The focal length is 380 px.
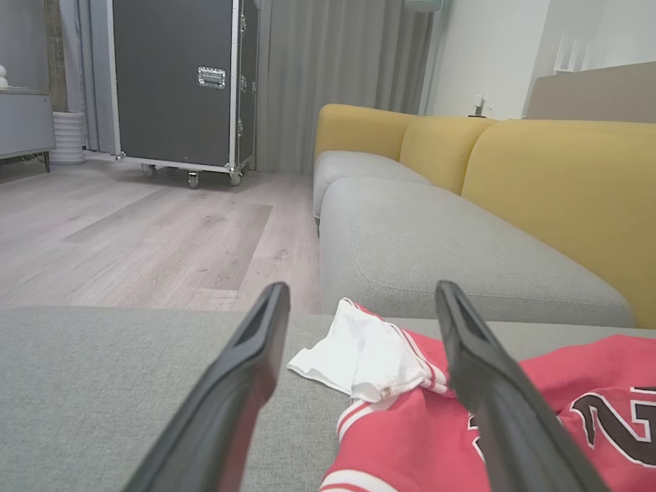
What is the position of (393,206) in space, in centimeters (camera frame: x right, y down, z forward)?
(18.0, -10.8, 102.5)

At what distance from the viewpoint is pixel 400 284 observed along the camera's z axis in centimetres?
61.0

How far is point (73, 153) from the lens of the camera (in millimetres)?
2823

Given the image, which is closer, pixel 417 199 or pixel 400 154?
pixel 417 199

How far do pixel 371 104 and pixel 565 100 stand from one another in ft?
7.35

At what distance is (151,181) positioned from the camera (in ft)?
8.54

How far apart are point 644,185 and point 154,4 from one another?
252.3 centimetres

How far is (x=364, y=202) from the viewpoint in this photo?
1.09 meters

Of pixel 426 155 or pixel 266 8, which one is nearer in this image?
pixel 426 155

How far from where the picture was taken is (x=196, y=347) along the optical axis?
0.34 meters

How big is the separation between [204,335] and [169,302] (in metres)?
0.86

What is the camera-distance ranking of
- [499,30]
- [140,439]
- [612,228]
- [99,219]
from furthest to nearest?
[499,30] → [99,219] → [612,228] → [140,439]

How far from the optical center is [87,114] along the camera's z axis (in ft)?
10.98

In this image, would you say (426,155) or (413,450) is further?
(426,155)

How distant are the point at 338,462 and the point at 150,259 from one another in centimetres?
138.7

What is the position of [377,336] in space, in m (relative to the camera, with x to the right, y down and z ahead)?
(0.042, 0.077, 0.312)

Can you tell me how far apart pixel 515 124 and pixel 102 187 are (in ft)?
7.40

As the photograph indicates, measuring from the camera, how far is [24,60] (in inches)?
105.20

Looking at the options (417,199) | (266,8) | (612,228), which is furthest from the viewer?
(266,8)

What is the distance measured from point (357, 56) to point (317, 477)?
3.67 metres

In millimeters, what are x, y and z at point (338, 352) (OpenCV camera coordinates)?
(10, 97, 336)

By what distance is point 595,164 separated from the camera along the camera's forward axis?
0.86 metres

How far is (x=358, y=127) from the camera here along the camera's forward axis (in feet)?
8.90
